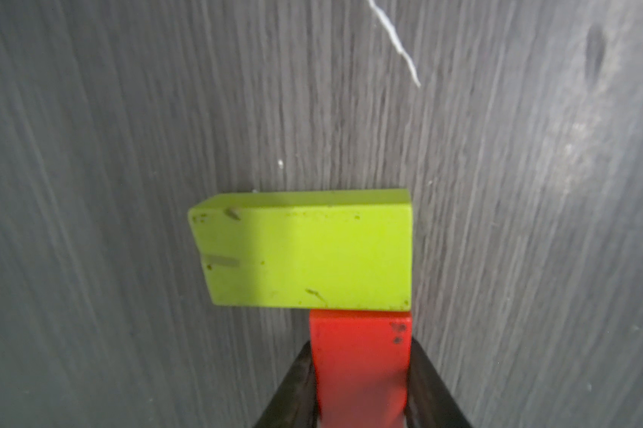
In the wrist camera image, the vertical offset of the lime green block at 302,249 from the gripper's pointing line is 49 millimeters up.
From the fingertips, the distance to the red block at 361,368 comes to 18 millimeters.
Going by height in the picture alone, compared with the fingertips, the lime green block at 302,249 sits higher.
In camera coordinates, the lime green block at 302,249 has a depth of 68 millimeters.
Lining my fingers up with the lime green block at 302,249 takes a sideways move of 15 millimeters left.
